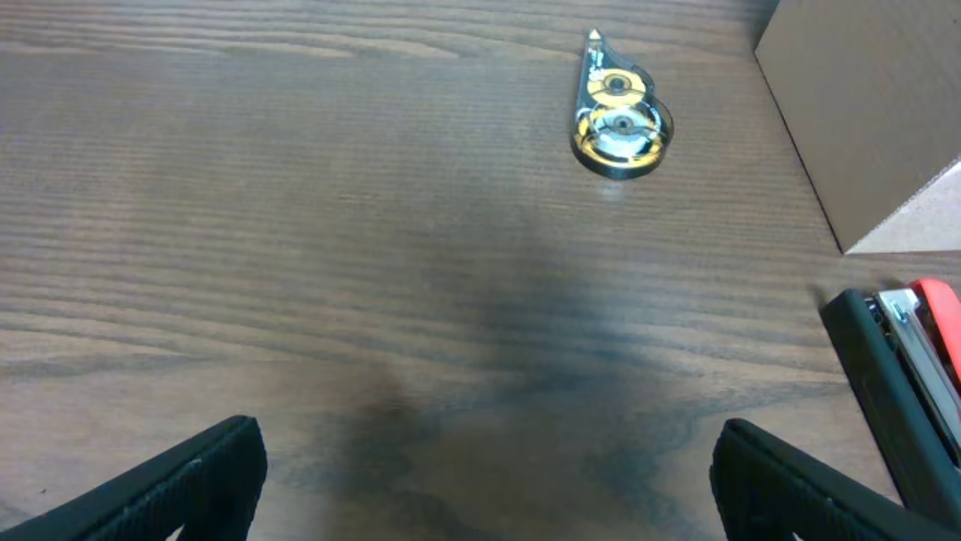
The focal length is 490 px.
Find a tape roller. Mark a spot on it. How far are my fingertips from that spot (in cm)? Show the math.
Where the fingertips would meet: pixel (480, 444), depth ≈ 9.5 cm
Tape roller: pixel (622, 129), depth ≈ 22.8 cm
Forward = object depth - fingertip depth = 22.8 - 9.5 = 13.3 cm
Right of the fingertips ≈ 6.5 cm
Down from the fingertips ≈ -10.0 cm
Total distance = √(forward² + right² + down²) = √(13.3² + 6.5² + (-10.0)²) = 17.9 cm
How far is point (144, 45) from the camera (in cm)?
28.6
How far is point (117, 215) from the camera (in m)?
0.225
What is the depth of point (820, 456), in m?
0.169
